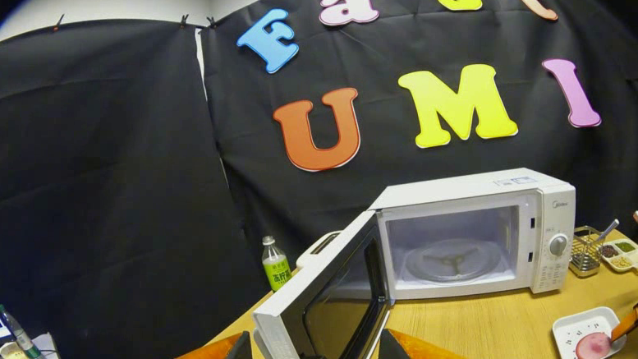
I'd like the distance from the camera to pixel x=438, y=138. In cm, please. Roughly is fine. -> 76 cm.
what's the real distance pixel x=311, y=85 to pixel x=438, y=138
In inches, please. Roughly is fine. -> 18 in.
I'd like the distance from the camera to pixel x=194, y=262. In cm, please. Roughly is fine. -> 78 cm.
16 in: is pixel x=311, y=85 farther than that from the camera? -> Yes.
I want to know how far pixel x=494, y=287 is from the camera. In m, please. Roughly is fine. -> 0.40 m.
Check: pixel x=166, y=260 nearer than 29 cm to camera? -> No.
